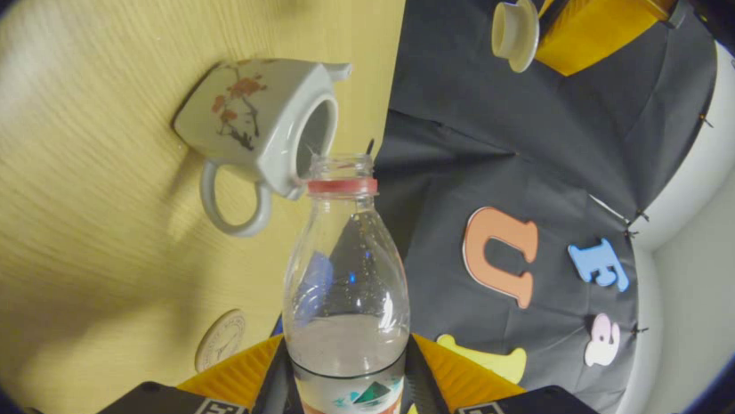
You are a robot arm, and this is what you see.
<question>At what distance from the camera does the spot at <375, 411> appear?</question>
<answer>About 10.6 centimetres.</answer>
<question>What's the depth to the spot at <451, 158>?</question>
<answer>About 79.4 centimetres.</answer>
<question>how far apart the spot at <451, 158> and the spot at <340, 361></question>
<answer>About 76.9 centimetres.</answer>
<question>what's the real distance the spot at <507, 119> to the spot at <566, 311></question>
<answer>About 64.9 centimetres.</answer>
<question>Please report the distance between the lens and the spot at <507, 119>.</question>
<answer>About 77.9 centimetres.</answer>
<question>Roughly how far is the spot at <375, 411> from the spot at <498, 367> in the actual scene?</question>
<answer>About 64.0 centimetres.</answer>
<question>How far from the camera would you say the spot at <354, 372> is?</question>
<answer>About 10.3 centimetres.</answer>
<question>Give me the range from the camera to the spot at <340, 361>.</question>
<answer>About 10.4 centimetres.</answer>
